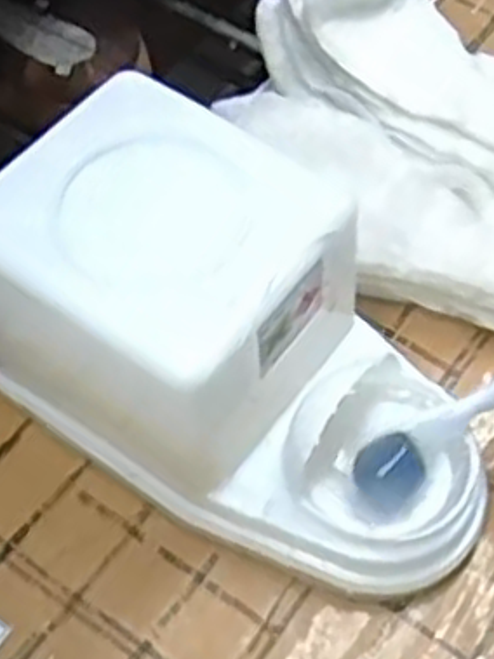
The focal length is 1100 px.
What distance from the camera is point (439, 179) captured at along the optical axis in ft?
1.550

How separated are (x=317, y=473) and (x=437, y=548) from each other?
0.050 meters

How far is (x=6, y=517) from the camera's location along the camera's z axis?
418 millimetres

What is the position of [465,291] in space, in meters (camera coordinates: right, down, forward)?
(0.087, -0.015, 0.435)

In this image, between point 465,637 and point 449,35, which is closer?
point 465,637

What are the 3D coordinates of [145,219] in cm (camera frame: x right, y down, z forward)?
(-3.3, -3.6, 36.2)

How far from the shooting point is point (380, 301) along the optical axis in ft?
1.509

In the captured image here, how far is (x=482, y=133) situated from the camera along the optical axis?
0.481 m

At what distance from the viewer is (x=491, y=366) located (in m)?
0.450

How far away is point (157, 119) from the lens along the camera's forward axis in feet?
1.268

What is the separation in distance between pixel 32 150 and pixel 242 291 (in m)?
0.096

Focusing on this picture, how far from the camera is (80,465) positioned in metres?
0.431

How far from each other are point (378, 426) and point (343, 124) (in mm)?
139

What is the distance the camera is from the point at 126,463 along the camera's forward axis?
412 mm

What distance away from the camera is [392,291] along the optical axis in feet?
1.472

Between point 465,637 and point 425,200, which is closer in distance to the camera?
point 465,637

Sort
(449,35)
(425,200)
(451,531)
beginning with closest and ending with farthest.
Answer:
(451,531) → (425,200) → (449,35)

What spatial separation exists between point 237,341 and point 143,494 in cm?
10.0

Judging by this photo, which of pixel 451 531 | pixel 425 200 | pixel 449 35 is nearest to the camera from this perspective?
pixel 451 531

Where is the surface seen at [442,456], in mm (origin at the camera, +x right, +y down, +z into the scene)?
(70, 45, 394)
